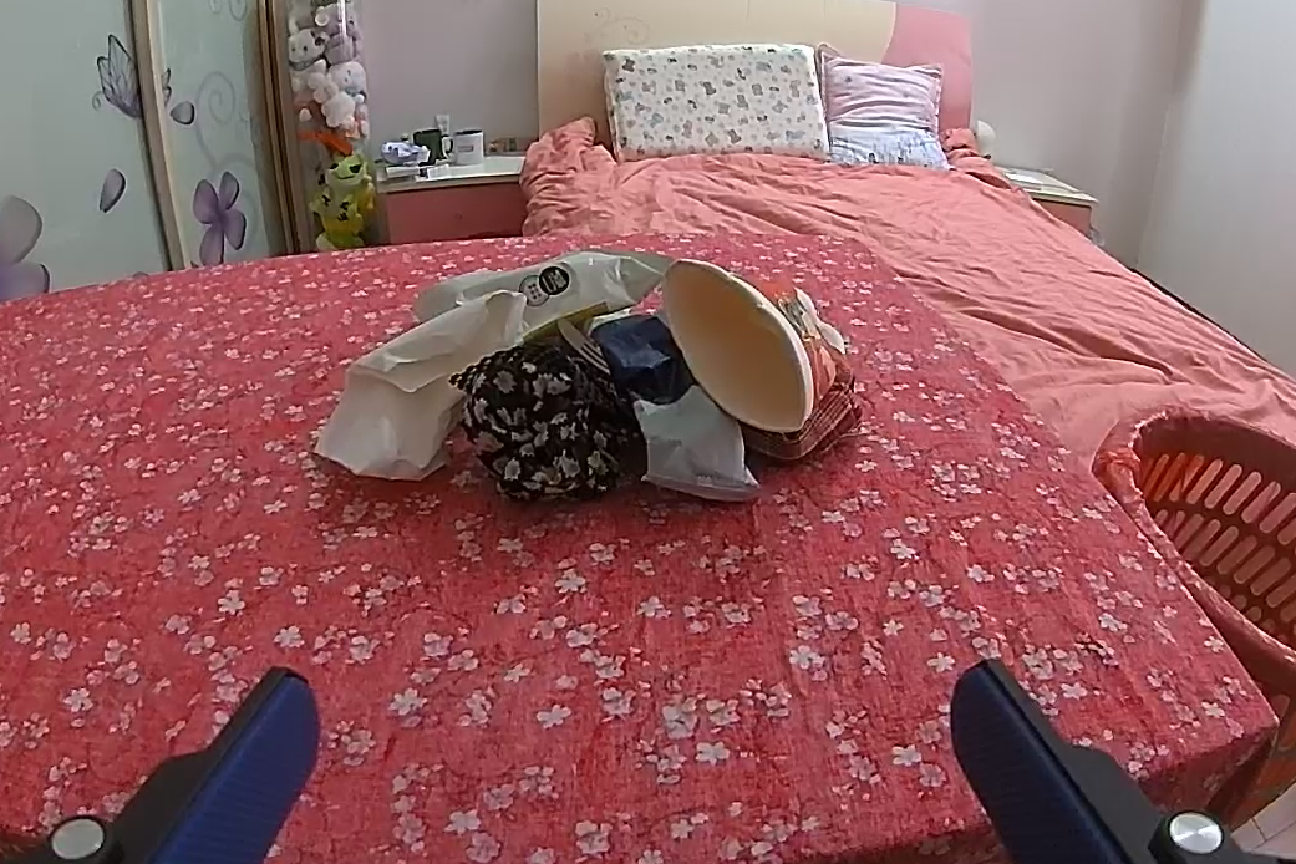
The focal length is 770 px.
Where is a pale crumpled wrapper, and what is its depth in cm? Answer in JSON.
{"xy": [700, 446], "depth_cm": 32.9}
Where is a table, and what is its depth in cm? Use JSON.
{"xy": [146, 601], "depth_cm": 28.0}
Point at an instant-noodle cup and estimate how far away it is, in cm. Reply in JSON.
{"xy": [750, 359], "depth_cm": 33.0}
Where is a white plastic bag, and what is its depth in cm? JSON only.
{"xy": [407, 390], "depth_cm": 34.4}
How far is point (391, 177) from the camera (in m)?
2.021
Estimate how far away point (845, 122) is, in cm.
217.8
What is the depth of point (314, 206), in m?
2.168
